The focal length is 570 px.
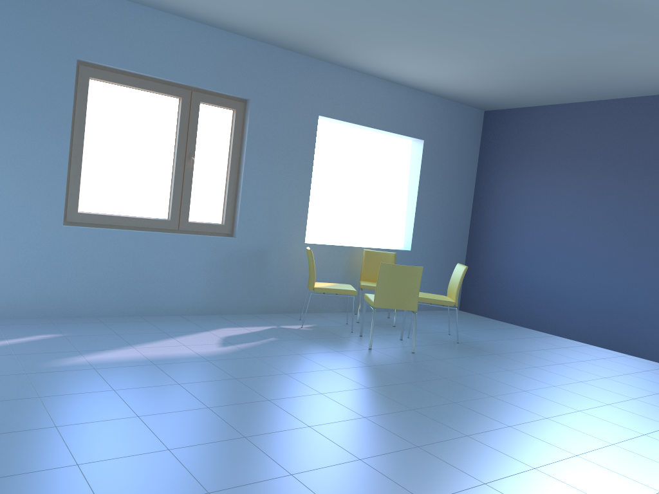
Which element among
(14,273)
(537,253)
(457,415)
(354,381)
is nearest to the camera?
(457,415)

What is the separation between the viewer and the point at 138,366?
3405mm

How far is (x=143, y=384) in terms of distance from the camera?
3110 millimetres

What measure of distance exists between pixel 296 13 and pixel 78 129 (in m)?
1.88

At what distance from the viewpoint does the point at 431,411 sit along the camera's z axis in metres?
3.20

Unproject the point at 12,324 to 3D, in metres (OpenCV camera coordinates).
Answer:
(-2.25, 0.55, 4.06)

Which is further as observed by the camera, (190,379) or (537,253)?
(537,253)

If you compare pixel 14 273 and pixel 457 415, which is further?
pixel 14 273

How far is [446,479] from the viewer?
2.36m

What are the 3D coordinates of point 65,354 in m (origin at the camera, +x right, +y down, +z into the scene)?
(-1.61, 0.66, 3.49)

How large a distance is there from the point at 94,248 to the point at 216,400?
2.12 meters

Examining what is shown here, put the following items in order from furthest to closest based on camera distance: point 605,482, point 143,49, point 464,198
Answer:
point 464,198
point 143,49
point 605,482

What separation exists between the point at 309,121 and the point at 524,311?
10.5 ft

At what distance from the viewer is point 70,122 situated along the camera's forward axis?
4.29 metres

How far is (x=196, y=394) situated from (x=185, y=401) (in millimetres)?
129

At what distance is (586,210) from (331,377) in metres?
3.71

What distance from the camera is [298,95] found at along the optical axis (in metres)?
5.44

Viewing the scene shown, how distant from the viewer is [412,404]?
10.8 feet

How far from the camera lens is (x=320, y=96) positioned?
18.4 feet

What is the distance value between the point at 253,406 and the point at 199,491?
920mm

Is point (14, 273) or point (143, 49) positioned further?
point (143, 49)

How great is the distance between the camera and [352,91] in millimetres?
5821

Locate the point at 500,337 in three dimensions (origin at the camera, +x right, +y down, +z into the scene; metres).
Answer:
(1.70, 0.90, 5.68)
